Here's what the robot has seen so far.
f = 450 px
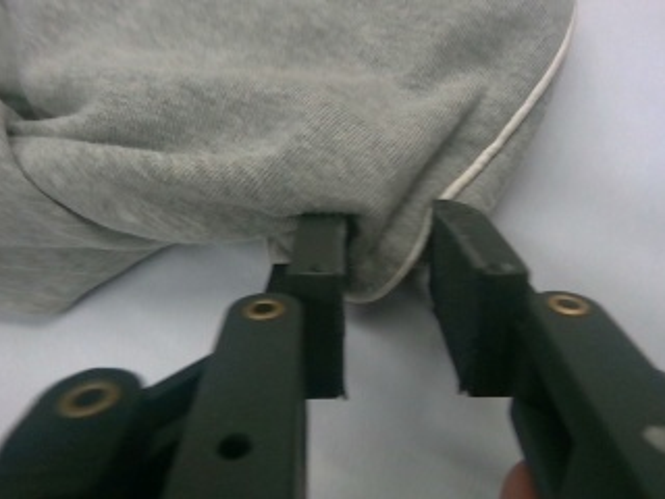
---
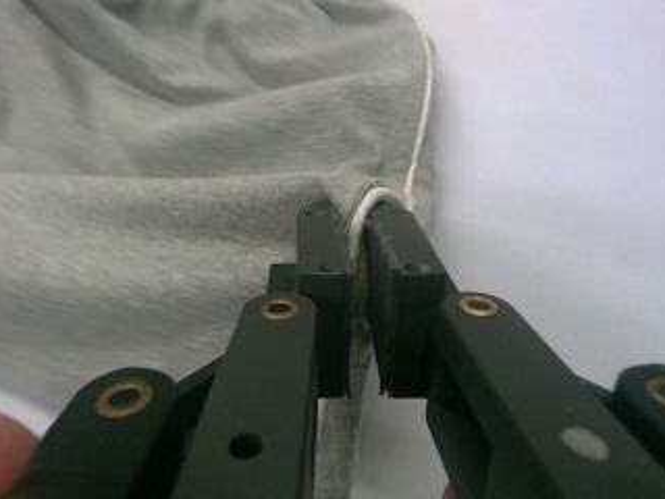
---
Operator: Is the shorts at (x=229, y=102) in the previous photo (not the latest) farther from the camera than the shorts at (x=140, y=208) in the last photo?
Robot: no
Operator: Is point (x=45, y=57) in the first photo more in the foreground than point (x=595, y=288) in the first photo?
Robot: no
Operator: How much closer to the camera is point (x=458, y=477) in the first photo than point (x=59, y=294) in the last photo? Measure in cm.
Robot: 2.8
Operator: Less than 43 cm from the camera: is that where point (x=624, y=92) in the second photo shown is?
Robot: yes
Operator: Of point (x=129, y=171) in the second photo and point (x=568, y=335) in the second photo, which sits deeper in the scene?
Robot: point (x=129, y=171) in the second photo
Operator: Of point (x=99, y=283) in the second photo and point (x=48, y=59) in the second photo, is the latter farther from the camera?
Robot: yes
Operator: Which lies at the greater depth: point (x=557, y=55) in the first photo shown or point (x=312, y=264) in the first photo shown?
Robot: point (x=557, y=55) in the first photo shown
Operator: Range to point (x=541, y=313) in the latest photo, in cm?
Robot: 15.3
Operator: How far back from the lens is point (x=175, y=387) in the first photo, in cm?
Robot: 6.8
